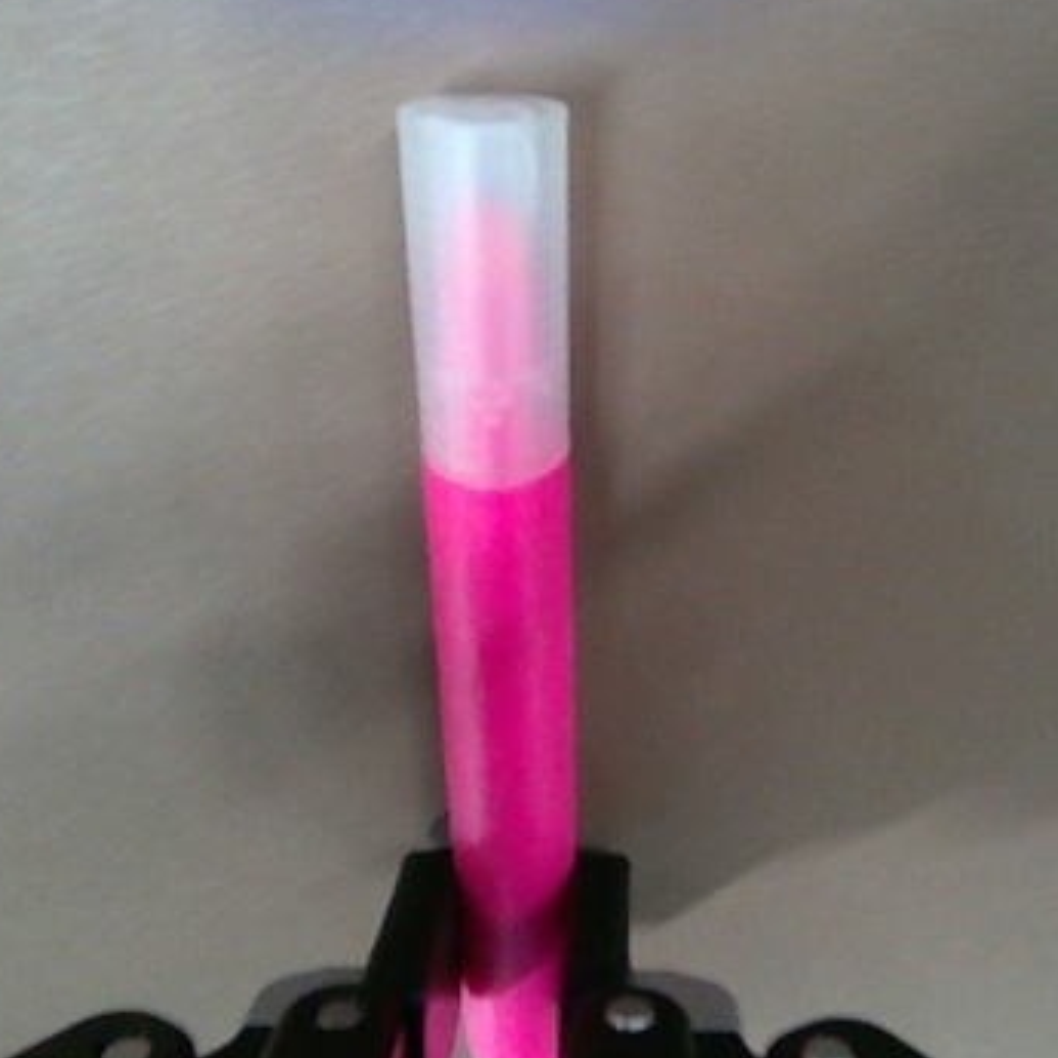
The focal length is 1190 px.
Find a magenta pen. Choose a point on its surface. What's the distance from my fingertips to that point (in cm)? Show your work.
Where the fingertips would meet: at (521, 930), depth ≈ 16.4 cm
Magenta pen: at (479, 154), depth ≈ 10.5 cm
Ahead = object depth - fingertip depth = 10.5 - 16.4 = -5.9 cm
Right of the fingertips ≈ 0.0 cm
Down from the fingertips ≈ -9.0 cm
Straight-line distance = √(ahead² + right² + down²) = √((-5.9)² + 0.0² + (-9.0)²) = 10.8 cm
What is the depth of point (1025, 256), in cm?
12.4
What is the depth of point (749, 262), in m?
0.124
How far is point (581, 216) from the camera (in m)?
0.122
